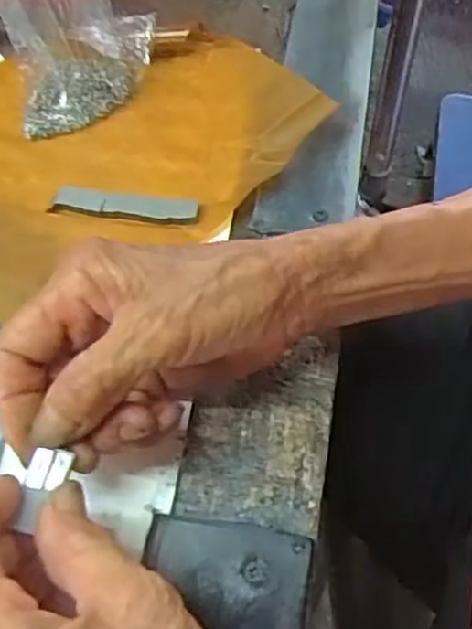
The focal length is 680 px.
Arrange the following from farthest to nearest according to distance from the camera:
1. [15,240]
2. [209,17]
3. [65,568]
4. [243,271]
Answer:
[209,17] > [15,240] > [243,271] > [65,568]

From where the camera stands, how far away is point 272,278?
24.1 centimetres

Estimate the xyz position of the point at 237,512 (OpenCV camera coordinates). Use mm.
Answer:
(1, 75, 271)

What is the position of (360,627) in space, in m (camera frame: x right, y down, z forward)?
(0.073, 0.180, 0.407)

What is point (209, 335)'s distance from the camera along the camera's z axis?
0.755 feet

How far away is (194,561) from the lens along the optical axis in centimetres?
25.2

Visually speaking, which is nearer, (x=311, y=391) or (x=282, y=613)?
(x=282, y=613)

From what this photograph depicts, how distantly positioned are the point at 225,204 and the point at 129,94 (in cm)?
10.3

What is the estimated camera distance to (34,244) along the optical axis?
1.098ft

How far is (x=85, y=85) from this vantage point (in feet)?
1.286

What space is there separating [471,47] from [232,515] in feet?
4.728

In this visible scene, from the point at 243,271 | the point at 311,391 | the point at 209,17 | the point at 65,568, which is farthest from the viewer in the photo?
the point at 209,17

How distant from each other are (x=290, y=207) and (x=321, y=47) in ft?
0.438

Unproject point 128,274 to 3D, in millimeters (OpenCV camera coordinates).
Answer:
(-37, -14, 241)

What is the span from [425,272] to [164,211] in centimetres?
13.6

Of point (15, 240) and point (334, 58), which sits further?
point (334, 58)

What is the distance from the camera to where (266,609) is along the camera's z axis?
243mm

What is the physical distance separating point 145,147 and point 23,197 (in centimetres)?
6.9

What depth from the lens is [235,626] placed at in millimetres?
241

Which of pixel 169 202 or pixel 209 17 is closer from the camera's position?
pixel 169 202

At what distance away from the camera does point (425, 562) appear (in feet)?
1.315

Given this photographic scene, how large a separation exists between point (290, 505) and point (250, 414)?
4.1 centimetres

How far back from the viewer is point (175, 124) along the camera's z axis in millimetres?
382
